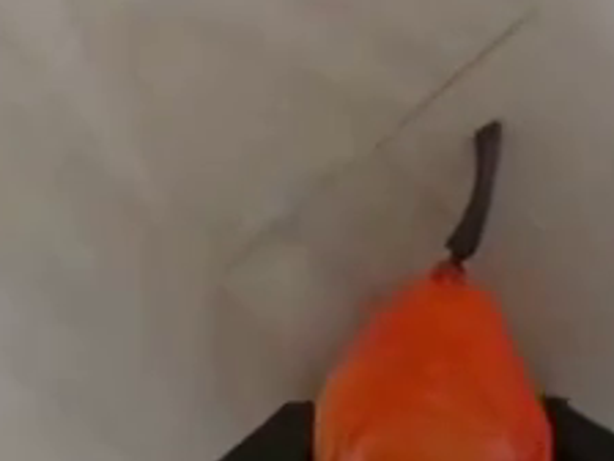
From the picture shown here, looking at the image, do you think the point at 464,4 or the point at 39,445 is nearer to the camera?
the point at 464,4

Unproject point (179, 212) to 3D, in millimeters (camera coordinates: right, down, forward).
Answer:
(-15, -2, 106)

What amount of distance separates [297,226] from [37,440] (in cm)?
4.7

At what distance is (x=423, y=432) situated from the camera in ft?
0.281

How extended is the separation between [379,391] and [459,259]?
21 mm

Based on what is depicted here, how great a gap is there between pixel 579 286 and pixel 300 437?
0.122 ft

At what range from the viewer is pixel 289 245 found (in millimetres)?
105

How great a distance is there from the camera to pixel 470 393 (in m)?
0.088

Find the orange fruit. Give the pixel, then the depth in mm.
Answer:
(434, 440), 85 mm

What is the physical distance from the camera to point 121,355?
112 mm

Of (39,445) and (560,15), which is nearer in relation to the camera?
(560,15)

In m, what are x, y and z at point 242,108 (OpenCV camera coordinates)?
(-0.007, -0.014, 0.101)

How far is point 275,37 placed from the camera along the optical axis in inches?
3.88

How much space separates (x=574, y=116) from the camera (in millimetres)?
96

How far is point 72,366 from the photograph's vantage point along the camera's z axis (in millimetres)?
113

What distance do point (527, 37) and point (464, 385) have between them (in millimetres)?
38

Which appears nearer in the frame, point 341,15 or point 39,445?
point 341,15

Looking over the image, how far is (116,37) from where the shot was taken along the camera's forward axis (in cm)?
10.1
